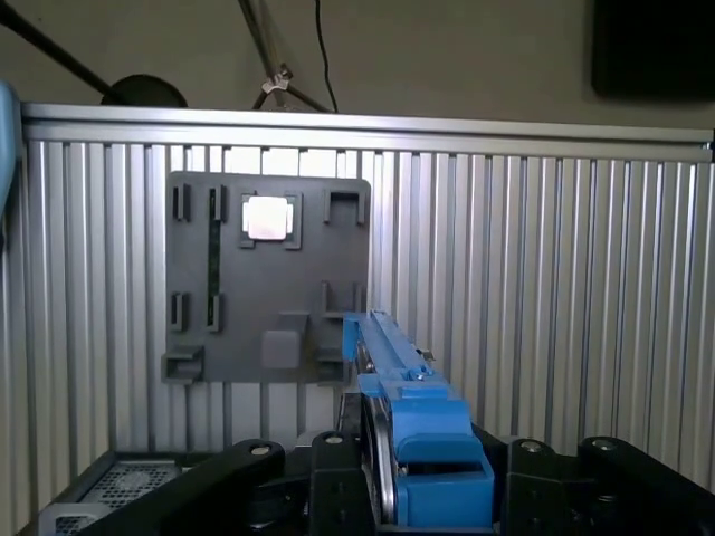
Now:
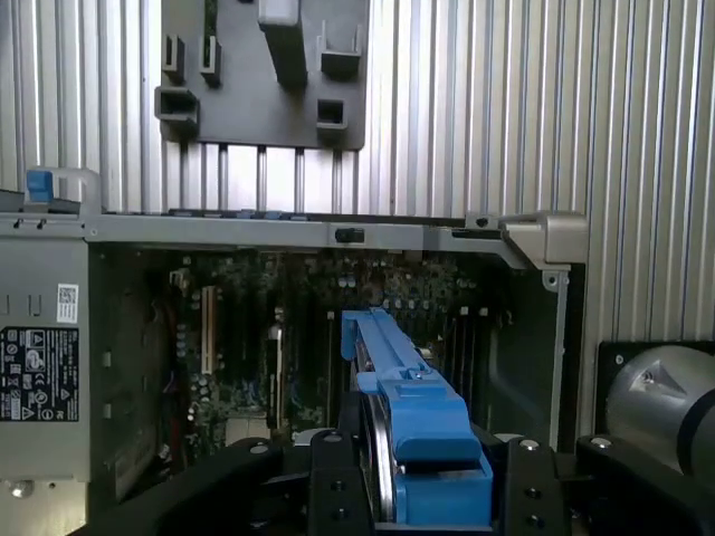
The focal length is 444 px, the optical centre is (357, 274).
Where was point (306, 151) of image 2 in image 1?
[309, 387]
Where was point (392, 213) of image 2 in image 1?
hidden
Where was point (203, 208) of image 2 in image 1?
[209, 446]
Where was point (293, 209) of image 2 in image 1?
hidden
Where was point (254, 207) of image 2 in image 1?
hidden
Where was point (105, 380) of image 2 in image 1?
out of view
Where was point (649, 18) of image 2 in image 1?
[647, 238]
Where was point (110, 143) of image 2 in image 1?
[116, 388]
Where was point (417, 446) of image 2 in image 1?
moved
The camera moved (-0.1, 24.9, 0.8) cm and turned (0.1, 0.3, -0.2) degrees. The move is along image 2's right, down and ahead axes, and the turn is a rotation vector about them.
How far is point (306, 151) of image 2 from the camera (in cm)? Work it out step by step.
Match in image 1: (309, 387)
Lens distortion: small
Without the rotation = (309, 387) rotated by (-0.1, -0.3, 0.2) degrees = (306, 388)
Parallax in y = 388 - 151 = 237 px
Pixels from centre = 388 - 274 = 114 px
Depth = (focal length * move down - pixels from centre * move ahead) / parallax = (444 * 24.9 - 114 * 0.8) / 237 = (11055.6 - 91.2) / 237 = 10964.4 / 237 = 46.3 cm
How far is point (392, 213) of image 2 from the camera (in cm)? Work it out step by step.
Match in image 1: hidden, so can't triangulate
Depth ≈ 46.9 cm
